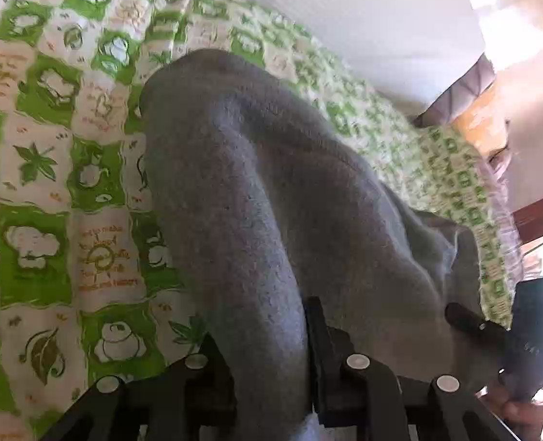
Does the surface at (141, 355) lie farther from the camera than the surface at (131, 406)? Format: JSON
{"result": true}
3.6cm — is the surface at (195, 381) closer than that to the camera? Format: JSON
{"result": false}
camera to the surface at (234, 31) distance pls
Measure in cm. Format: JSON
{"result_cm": 23.1}
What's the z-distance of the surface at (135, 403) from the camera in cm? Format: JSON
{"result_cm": 6.3}
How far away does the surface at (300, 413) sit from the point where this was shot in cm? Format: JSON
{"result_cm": 7.2}
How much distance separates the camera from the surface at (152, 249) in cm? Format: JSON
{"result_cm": 13.6}
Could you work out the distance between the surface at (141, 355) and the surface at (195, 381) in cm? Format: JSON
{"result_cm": 5.8}
